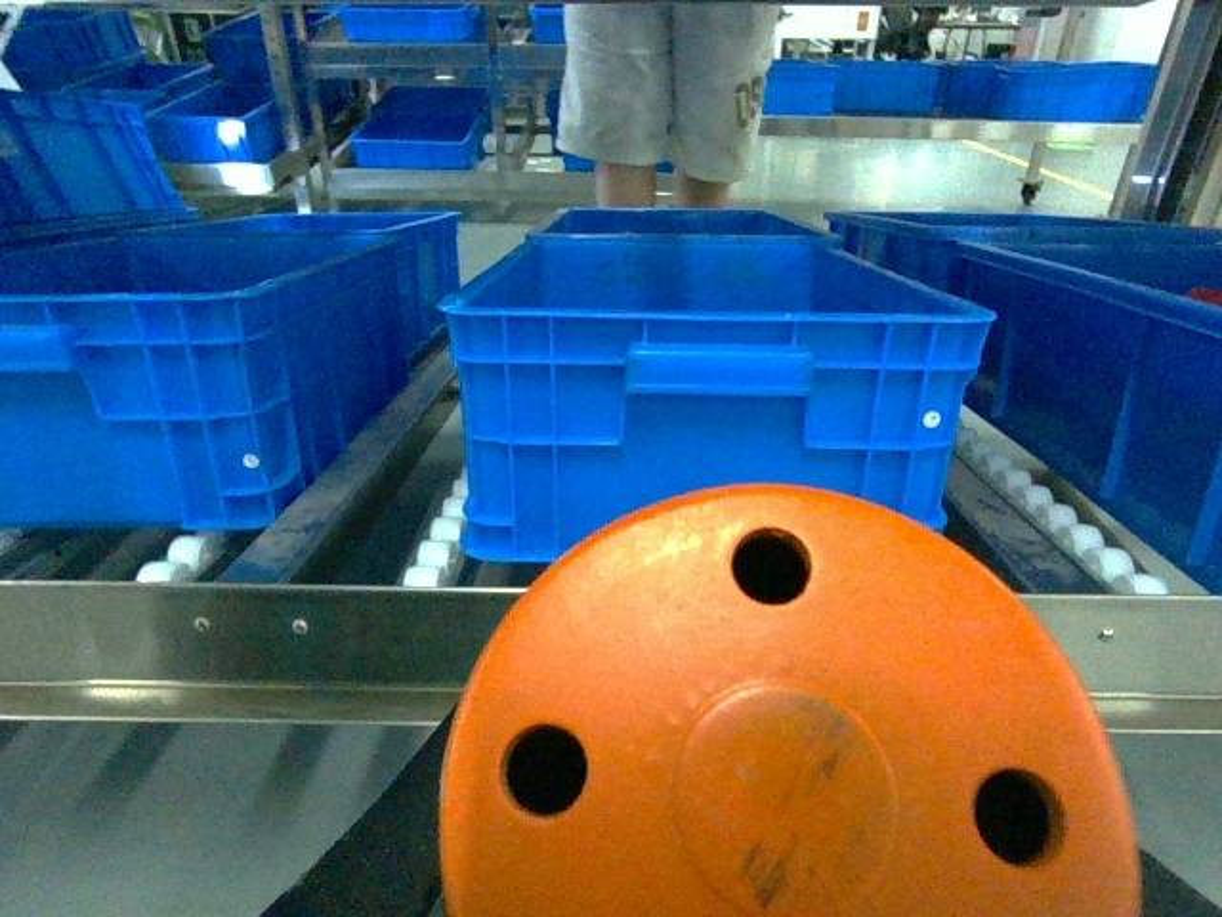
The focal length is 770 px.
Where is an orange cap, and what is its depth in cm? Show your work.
Pixel: (787, 726)
Edge pixels: (461, 701), (1091, 701)
Size in pixels = 1091 − 461 = 630 px
Actual size ≈ 5.9 cm
Distance = focal length × actual size / size in pixels = 770 × 5.9 / 630 = 7.2 cm
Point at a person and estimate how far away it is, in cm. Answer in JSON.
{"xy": [669, 86], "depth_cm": 146.4}
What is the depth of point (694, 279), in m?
0.835
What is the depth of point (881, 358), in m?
0.436
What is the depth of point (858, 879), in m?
0.064
